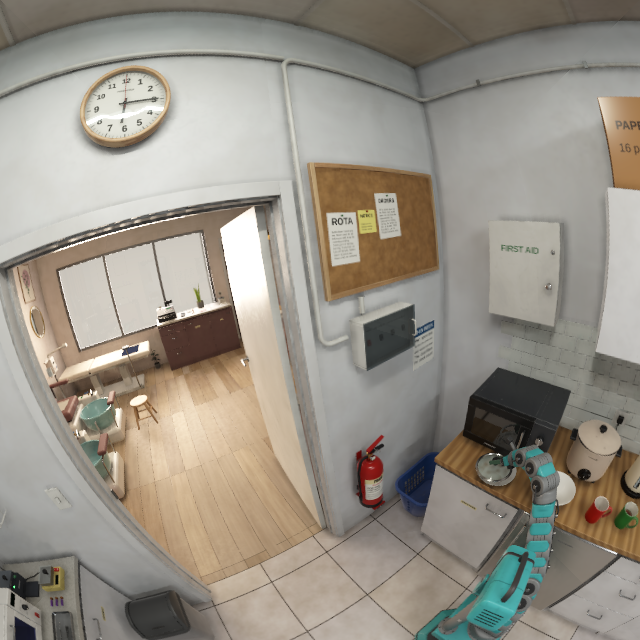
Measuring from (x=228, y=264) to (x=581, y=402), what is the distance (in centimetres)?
232.8

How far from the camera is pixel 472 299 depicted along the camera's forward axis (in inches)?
56.53

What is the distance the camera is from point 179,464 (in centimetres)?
236.4

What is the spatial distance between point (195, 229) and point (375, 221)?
4736 millimetres

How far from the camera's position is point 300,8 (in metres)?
0.619

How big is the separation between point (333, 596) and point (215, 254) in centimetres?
550.8

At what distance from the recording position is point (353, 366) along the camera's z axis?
4.170ft

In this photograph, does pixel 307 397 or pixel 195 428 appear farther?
pixel 195 428

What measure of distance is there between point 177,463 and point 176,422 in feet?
2.652

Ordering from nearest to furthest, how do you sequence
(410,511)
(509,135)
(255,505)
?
(509,135) < (410,511) < (255,505)

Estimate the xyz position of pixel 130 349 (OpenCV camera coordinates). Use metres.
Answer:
(-3.290, 0.512, 4.045)

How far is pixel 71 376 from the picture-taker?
318.3 cm

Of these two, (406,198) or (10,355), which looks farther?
(406,198)

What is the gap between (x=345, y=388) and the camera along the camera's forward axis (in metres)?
1.271

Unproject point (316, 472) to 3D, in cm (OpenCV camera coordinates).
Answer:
(-1.9, 83.8, 137.4)

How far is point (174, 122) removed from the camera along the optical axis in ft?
2.124

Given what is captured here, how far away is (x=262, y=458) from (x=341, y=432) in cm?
152.3

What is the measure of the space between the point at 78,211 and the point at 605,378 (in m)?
2.189

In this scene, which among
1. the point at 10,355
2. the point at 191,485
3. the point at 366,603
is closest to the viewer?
the point at 10,355

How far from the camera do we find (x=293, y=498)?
1.954 meters

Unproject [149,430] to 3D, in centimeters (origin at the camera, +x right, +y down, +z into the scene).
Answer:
(-218.7, 141.7, 291.3)

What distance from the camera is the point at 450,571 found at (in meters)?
1.112
